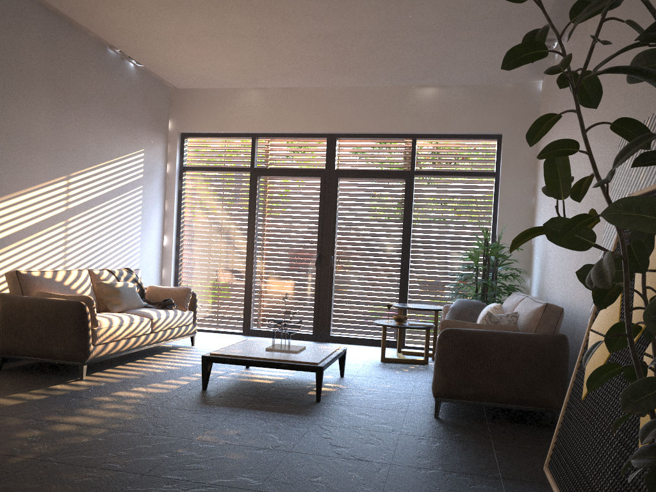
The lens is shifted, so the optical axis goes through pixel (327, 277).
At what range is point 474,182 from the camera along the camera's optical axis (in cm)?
758

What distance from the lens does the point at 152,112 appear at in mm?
7826

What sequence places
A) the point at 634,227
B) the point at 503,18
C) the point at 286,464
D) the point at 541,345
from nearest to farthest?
the point at 634,227 → the point at 286,464 → the point at 541,345 → the point at 503,18

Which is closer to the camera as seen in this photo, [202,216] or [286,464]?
[286,464]

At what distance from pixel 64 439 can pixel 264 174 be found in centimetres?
536

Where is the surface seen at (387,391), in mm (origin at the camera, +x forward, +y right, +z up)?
(5070, 530, -1024)

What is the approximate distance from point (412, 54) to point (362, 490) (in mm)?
4847

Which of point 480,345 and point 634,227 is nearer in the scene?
point 634,227

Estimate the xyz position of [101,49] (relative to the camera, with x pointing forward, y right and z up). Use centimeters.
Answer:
(663, -265, 267)

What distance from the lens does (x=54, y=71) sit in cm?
587

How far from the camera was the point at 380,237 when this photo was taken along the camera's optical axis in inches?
309

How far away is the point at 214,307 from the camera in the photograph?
330 inches

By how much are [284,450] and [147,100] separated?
5.91 m

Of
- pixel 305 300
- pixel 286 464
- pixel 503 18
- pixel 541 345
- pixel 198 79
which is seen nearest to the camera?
pixel 286 464

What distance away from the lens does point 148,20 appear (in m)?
5.62

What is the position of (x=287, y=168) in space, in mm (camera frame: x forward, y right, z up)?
(8105, -572, 1558)

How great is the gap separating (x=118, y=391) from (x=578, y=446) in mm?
3424

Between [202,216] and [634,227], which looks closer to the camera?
[634,227]

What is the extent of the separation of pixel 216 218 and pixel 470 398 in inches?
207

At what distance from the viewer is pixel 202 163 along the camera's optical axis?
8374 millimetres

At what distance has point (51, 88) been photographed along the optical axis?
5.85 metres

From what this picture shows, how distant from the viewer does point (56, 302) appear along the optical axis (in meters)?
4.90

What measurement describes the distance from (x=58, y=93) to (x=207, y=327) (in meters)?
3.77
